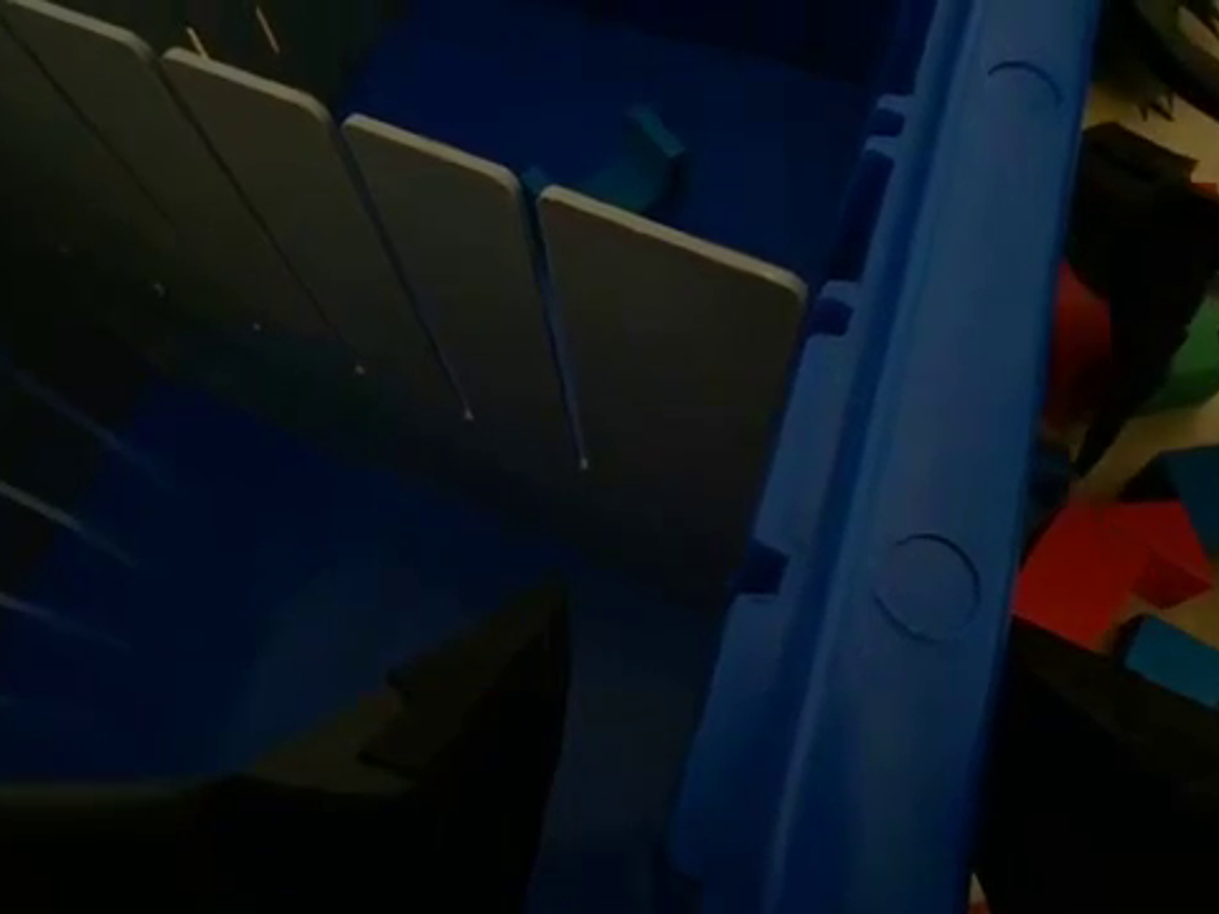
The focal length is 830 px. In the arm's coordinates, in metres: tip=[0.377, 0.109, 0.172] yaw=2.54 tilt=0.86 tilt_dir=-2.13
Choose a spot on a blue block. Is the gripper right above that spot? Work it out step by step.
Blue block: at (1174, 658)
Going straight down, the gripper lands at: (745, 608)
Offset right in the image ≈ 0.139 m
Offset up in the image ≈ 0.033 m, after correcting for the viewing angle (in raw pixels, the point is below the landing spot)
Image right, in the arm's axes = (cos(yaw), sin(yaw)) = (cos(2.54), sin(2.54)) = (-0.824, 0.566)
Image up, in the arm's axes = (-sin(yaw), cos(yaw)) = (-0.566, -0.824)
Move = offset right × image right + offset up × image up = 0.139 × (-0.824, 0.566) + 0.033 × (-0.566, -0.824) = (-0.133, 0.051) m
Target = tip + move = (0.377, 0.109) + (-0.133, 0.051) = (0.244, 0.160) m
Length of the move = √((-0.133)² + 0.051²) = 0.142 m
Lined up (within 0.02 m)? 0.142 ≥ 0.02, so no
